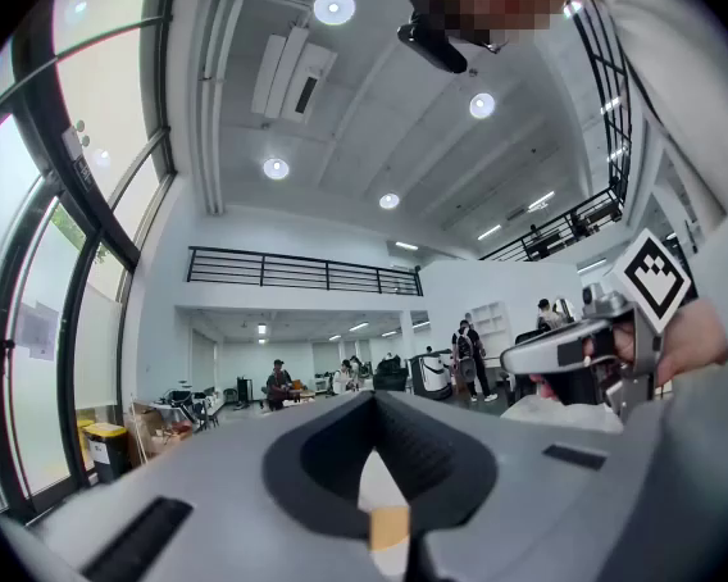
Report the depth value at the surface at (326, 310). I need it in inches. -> around 172.0in
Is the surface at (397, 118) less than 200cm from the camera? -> no
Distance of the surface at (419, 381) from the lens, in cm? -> around 412.4cm
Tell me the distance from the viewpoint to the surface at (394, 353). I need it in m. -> around 8.369m
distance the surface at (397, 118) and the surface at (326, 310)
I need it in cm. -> around 499.0cm
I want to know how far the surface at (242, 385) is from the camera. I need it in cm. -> around 641.7cm
